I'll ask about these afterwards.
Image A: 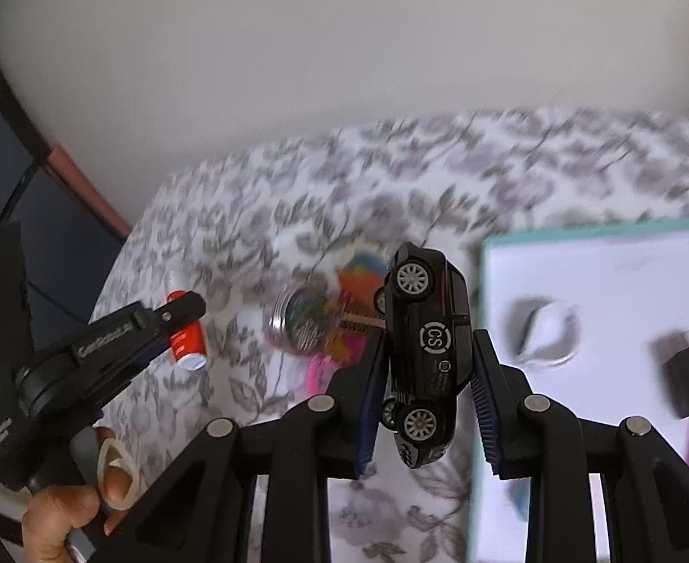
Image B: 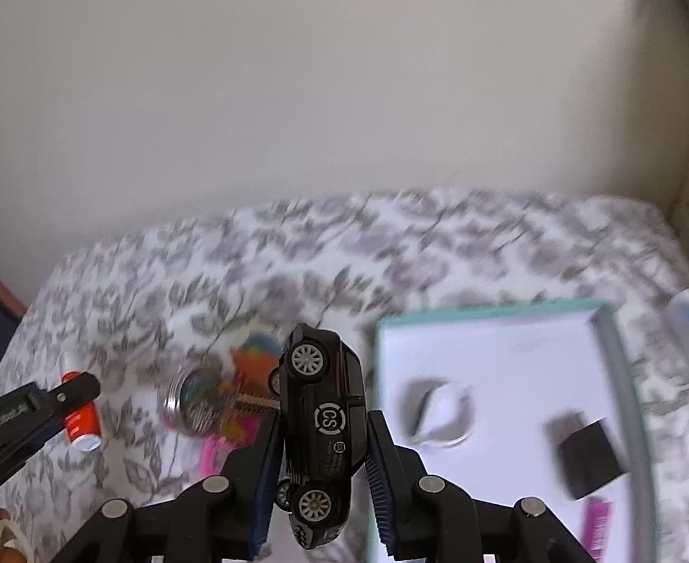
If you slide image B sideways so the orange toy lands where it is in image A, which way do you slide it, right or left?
right
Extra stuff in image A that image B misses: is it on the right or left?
left
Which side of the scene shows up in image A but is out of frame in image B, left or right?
left
